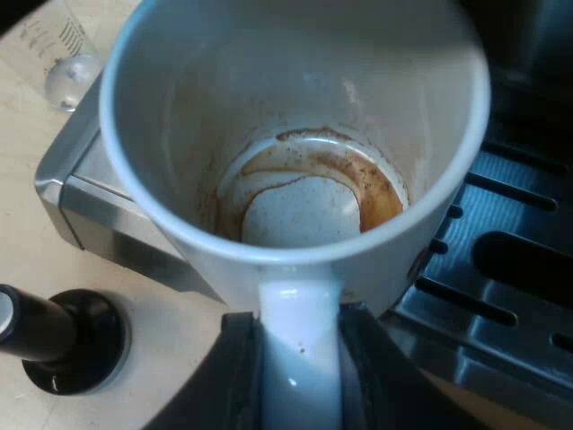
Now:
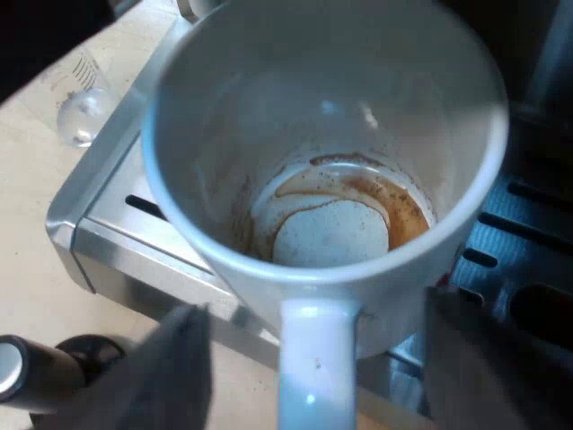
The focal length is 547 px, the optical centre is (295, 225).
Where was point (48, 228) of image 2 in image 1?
[37, 186]
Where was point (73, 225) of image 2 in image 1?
[60, 183]
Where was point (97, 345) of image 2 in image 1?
[87, 299]
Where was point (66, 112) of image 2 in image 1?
[54, 78]
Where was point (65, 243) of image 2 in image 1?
[53, 200]
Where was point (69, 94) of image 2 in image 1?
[57, 61]
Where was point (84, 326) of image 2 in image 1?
[76, 282]
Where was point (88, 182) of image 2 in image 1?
[75, 142]
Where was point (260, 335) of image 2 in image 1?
hidden
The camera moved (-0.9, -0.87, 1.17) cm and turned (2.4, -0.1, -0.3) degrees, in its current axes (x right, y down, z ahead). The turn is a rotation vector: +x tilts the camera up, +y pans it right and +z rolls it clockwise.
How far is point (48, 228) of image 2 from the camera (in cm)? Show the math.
Match in image 1: (37, 186)
Lens distortion: small
Without the rotation = (37, 186) rotated by (-2.4, 0.1, 0.3) degrees = (39, 208)
Parallax in y = 208 − 228 = -20 px
Pixels from centre = 208 − 225 = -17 px
Depth = (focal length × move down − pixels from centre × move ahead) ÷ parallax = (547 × (-0.87) − (-17) × 1.17) ÷ (-20) = (-475.89 − (-19.89)) ÷ (-20) = -456 ÷ (-20) = 22.8 cm
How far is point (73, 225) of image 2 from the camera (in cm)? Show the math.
Match in image 1: (60, 183)
Lens distortion: small
Without the rotation = (60, 183) rotated by (-2.4, 0.1, 0.3) degrees = (62, 205)
Parallax in y = 205 − 225 = -20 px
Pixels from centre = 205 − 225 = -20 px
Depth = (focal length × move down − pixels from centre × move ahead) ÷ parallax = (547 × (-0.87) − (-20) × 1.17) ÷ (-20) = (-475.89 − (-23.4)) ÷ (-20) = -452.49 ÷ (-20) = 22.6 cm
